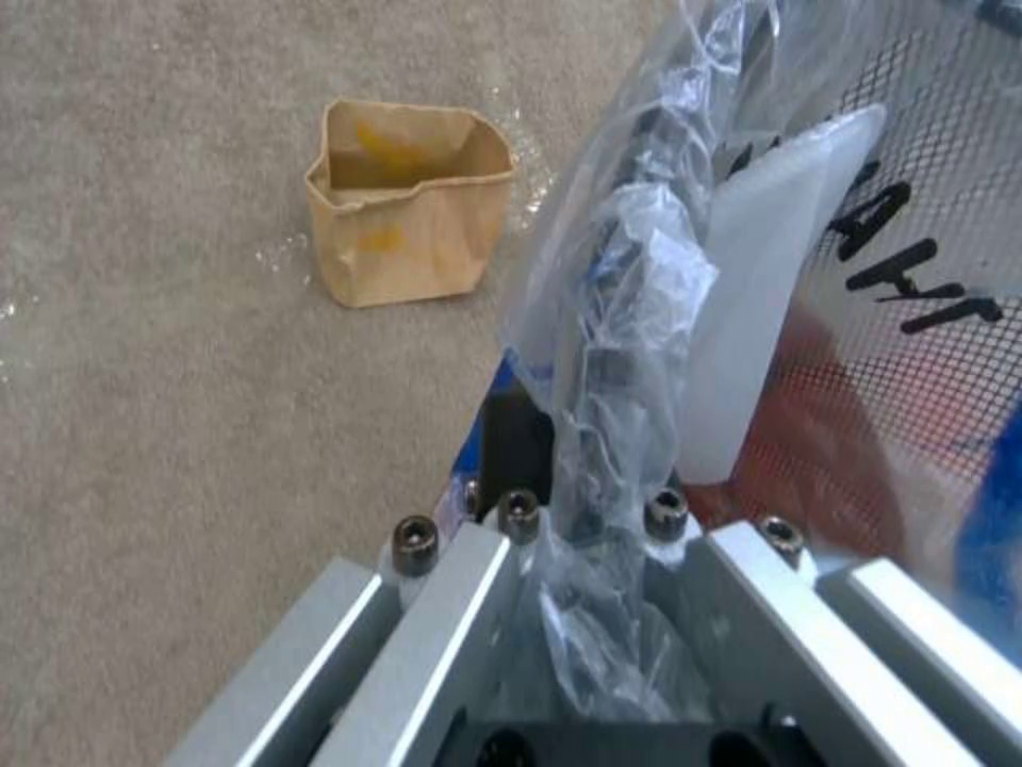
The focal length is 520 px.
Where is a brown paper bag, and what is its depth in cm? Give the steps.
Location: (406, 213)
Edges: (306, 200), (506, 214)
Size in pixels = √((506 − 306)² + (214 − 200)²) = 200 px
Physical size ≈ 16.6 cm
Distance from the camera = focal length × physical size ÷ size in pixels = 520 × 16.6 ÷ 200 = 43.2 cm
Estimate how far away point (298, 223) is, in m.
0.442
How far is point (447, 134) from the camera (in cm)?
46.0
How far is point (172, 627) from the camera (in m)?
0.324
